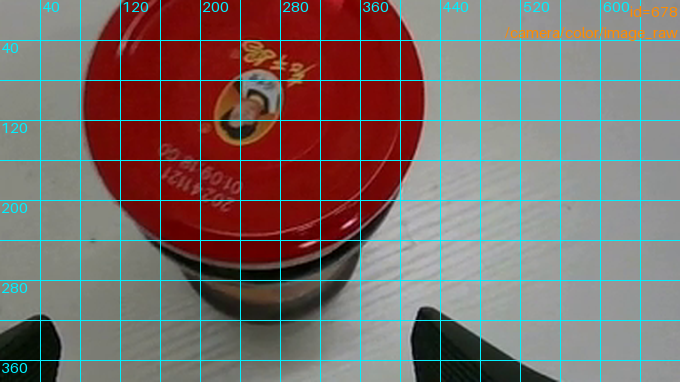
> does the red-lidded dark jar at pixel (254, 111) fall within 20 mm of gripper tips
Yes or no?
no
